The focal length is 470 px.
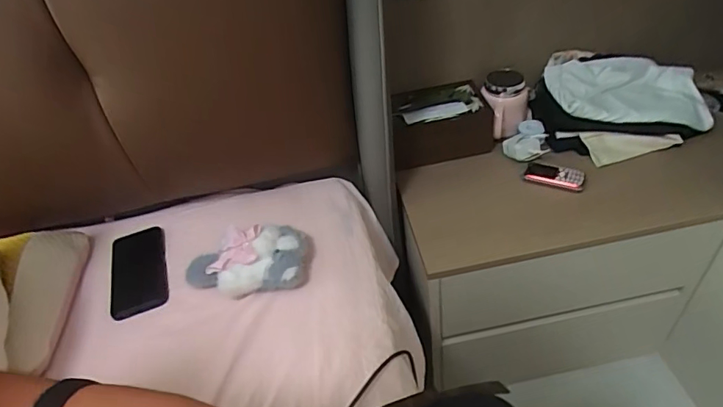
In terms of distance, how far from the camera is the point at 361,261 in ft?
2.335

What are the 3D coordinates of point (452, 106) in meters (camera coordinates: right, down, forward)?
(0.182, -0.193, 0.951)

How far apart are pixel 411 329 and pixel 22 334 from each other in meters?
0.539

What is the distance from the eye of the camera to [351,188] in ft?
2.755

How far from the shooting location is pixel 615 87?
0.939m

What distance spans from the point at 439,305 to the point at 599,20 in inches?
27.46

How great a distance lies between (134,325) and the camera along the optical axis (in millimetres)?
674

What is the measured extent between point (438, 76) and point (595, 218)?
519mm

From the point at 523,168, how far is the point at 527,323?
29.7 centimetres

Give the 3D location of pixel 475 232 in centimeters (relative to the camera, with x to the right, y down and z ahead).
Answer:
(20.4, 5.2, 85.2)

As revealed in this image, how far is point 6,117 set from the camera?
0.597 metres

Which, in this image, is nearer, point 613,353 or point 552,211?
point 552,211

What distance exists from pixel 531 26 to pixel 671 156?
1.253 ft

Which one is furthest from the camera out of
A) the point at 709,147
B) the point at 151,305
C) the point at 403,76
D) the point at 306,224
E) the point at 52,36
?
the point at 403,76

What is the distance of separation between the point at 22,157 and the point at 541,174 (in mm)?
810

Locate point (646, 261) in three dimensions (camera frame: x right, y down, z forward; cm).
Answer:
(49.1, 10.1, 81.7)

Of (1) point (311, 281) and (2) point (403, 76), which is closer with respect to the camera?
(1) point (311, 281)

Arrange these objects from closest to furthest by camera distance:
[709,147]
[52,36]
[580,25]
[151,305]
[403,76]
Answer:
[52,36] < [151,305] < [709,147] < [580,25] < [403,76]

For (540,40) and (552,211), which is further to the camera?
(540,40)

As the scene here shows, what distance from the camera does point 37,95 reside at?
586 mm

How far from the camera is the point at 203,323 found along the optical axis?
2.147ft

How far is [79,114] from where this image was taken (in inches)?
24.35

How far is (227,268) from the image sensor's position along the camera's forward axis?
25.76 inches
